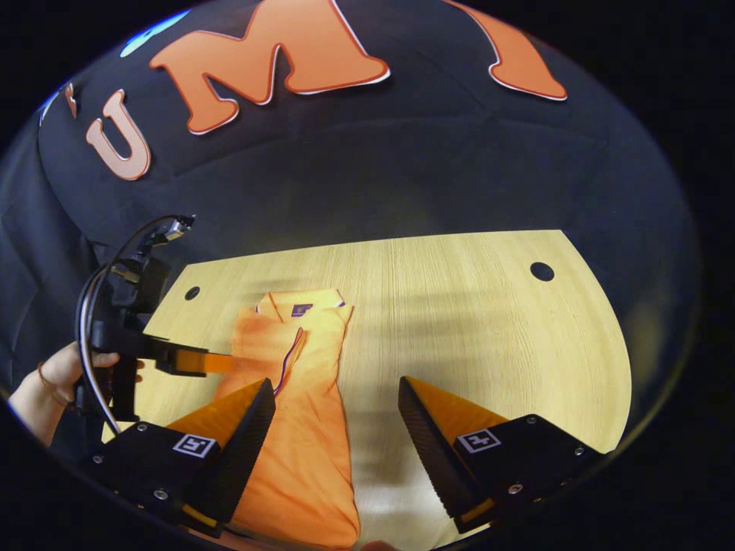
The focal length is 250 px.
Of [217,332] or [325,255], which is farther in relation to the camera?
[325,255]

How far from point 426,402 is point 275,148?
18.24 inches

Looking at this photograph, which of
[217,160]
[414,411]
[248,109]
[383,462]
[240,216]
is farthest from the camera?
[240,216]

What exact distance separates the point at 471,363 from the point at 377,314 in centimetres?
18.5

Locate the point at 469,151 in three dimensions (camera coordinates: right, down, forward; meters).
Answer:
(0.187, -0.241, 0.353)

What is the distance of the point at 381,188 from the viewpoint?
44.6 cm

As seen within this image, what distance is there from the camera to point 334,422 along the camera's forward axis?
27.8 centimetres

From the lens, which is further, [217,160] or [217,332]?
[217,332]

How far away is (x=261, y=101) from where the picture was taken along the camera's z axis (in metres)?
0.277

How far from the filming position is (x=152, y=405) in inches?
11.34

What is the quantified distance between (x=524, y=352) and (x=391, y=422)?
0.754 feet

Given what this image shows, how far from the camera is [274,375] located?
33.7cm

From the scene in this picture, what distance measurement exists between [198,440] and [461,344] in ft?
1.184

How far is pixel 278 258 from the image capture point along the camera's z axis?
60.4 centimetres

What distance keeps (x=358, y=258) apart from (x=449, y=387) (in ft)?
1.174

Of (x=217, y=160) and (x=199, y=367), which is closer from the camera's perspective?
(x=199, y=367)

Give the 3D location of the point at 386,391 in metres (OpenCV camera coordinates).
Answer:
(0.032, 0.183, 0.309)

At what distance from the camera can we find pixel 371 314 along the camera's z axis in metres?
0.421

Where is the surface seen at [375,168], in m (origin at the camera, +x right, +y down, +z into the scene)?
(0.021, -0.217, 0.406)

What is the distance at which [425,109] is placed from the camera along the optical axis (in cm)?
29.5

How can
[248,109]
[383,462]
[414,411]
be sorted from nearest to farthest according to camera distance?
[414,411]
[383,462]
[248,109]

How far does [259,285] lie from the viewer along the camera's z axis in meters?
0.534

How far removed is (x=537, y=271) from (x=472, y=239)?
172mm
